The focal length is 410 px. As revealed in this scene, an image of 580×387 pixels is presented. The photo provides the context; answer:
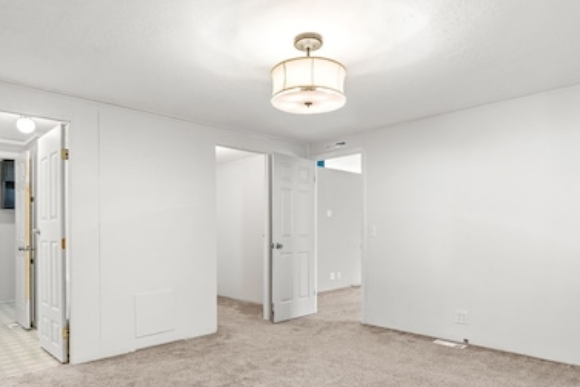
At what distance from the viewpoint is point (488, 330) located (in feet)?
13.4

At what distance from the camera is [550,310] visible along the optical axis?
373 centimetres

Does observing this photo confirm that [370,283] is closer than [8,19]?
No

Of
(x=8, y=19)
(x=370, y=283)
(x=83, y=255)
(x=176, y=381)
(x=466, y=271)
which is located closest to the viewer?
(x=8, y=19)

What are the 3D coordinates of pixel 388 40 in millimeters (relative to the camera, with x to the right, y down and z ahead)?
(632, -978, 2774)

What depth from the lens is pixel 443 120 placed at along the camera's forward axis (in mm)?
4596

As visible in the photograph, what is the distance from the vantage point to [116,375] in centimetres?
320

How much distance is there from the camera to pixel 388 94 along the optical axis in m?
3.88

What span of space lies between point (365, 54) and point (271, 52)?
658 millimetres

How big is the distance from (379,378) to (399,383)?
0.16 metres

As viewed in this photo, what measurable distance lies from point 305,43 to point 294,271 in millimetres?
3447

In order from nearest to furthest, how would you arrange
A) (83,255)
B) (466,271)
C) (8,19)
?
(8,19) → (83,255) → (466,271)

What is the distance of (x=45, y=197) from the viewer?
4.07 m

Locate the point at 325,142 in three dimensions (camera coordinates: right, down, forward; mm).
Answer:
(483, -695, 5824)

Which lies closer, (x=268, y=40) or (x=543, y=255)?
(x=268, y=40)

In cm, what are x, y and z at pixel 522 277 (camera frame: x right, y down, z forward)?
(221, 82, 391)

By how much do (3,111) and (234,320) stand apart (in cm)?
346

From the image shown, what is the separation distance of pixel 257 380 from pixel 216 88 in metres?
2.49

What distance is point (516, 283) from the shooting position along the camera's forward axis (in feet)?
12.9

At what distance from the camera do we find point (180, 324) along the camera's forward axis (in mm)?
4287

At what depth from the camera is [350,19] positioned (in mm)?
2482

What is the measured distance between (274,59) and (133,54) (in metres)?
1.00

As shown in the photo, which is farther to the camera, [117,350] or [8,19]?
[117,350]
